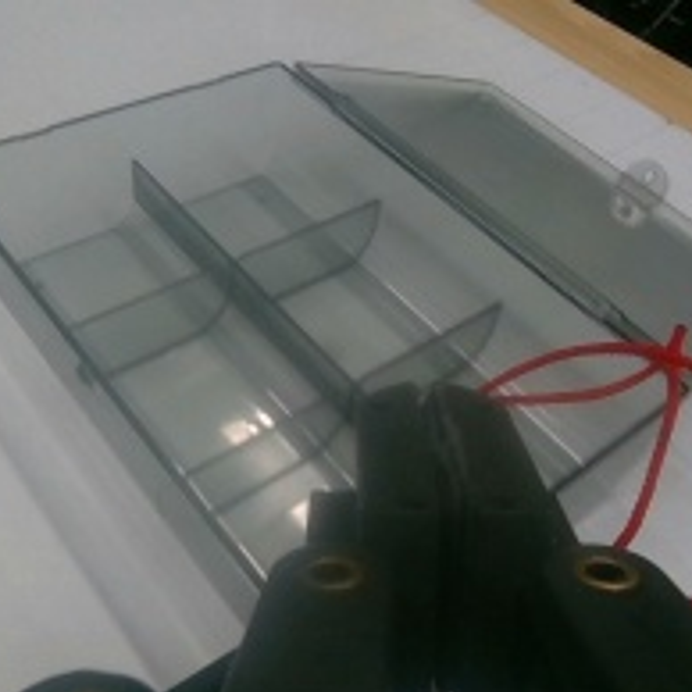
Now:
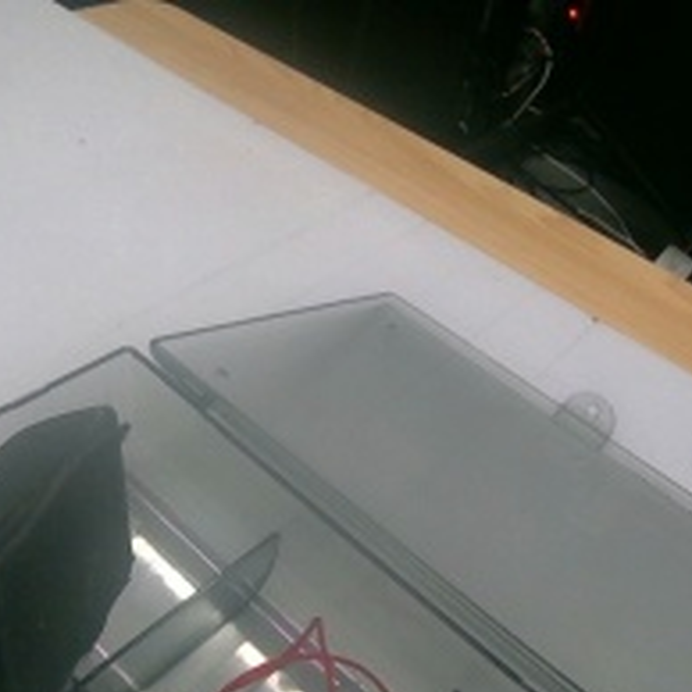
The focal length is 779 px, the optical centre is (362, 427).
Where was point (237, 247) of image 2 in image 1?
[364, 43]
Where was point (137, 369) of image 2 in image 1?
[285, 78]
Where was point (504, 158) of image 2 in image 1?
hidden
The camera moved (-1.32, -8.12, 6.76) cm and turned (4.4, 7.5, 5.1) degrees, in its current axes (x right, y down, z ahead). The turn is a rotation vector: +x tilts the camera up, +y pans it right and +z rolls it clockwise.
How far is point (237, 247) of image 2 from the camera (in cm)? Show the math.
Match in image 1: (364, 43)
Lens distortion: small
Without the rotation = (364, 43) rotated by (-4.4, -7.5, -5.1) degrees = (232, 117)
Parallax in y = 117 - 247 = -130 px
Pixels from centre = 117 - 427 = -310 px
Depth = (focal length * move down - pixels from centre * move ahead) / parallax = (779 * (-8.12) - (-310) * 6.76) / (-130) = (-6325.48 - (-2095.6)) / (-130) = -4229.88 / (-130) = 32.5 cm
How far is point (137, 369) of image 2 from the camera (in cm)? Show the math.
Match in image 1: (285, 78)
Lens distortion: small
Without the rotation = (285, 78) rotated by (-4.4, -7.5, -5.1) degrees = (156, 153)
Parallax in y = 153 - 369 = -216 px
Pixels from centre = 153 - 427 = -274 px
Depth = (focal length * move down - pixels from centre * move ahead) / parallax = (779 * (-8.12) - (-274) * 6.76) / (-216) = (-6325.48 - (-1852.24)) / (-216) = -4473.24 / (-216) = 20.7 cm
